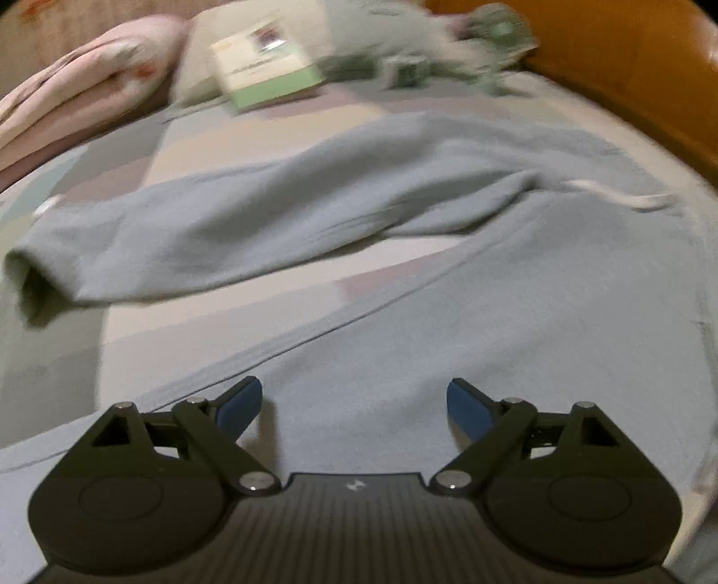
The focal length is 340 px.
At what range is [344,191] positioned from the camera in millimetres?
265

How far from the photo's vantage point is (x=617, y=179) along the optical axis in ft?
1.019

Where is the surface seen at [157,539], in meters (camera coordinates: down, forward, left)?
(0.039, 0.037, 0.033)

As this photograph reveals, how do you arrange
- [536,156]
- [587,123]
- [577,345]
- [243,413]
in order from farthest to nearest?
1. [587,123]
2. [536,156]
3. [577,345]
4. [243,413]

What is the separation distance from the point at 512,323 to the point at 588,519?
6.25 inches

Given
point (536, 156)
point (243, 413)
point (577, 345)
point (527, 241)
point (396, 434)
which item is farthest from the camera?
point (536, 156)

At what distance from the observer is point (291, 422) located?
15.3 cm

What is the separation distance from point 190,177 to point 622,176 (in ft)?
1.785

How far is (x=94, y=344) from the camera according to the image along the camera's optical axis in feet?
0.602

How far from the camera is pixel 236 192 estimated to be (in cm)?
23.4

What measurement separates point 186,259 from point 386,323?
5.70 inches

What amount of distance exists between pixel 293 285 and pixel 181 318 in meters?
0.078

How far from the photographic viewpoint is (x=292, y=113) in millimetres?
456

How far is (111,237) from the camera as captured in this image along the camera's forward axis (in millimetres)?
221

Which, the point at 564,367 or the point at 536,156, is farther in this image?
the point at 536,156

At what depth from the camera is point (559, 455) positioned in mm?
60

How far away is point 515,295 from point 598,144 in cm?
39.7

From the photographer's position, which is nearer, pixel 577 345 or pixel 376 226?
pixel 577 345

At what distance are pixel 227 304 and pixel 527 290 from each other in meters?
0.199

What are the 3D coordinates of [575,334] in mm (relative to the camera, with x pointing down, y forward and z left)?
(22, 178, -141)

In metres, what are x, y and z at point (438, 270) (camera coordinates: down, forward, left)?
(-0.020, 0.214, -0.055)

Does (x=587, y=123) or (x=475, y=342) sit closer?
(x=475, y=342)

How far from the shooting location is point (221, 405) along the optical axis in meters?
0.104
